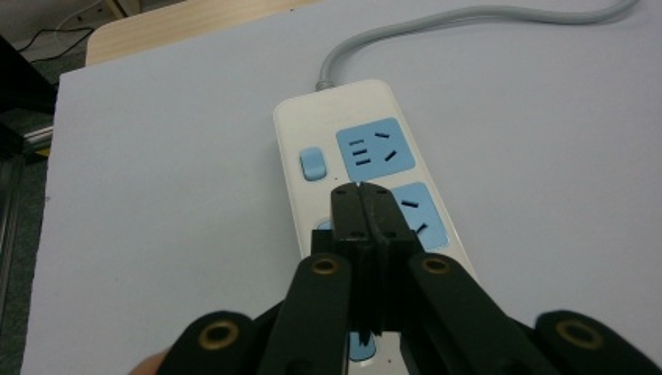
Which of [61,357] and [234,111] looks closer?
[61,357]

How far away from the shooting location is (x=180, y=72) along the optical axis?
266 mm

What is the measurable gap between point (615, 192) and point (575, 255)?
46 millimetres

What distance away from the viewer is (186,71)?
26.6 cm

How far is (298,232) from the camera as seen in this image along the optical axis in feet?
0.52

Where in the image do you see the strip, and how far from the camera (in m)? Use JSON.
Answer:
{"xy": [355, 149], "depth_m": 0.176}

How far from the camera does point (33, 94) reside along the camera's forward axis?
3.649ft

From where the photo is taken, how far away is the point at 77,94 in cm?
26.5

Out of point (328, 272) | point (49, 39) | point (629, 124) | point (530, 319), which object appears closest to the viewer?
point (328, 272)

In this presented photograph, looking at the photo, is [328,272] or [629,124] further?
[629,124]

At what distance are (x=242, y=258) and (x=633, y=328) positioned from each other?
0.615ft

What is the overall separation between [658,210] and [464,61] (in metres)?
0.14

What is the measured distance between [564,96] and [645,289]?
0.12 meters

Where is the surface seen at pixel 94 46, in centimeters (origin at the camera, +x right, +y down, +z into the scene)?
(-23.5, -14.1, 33.3)

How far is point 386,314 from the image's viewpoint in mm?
79

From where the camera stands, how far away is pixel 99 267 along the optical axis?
19.1 cm

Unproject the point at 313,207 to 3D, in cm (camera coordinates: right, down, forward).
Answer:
(-0.9, 0.9, 16.4)

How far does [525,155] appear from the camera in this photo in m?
0.20
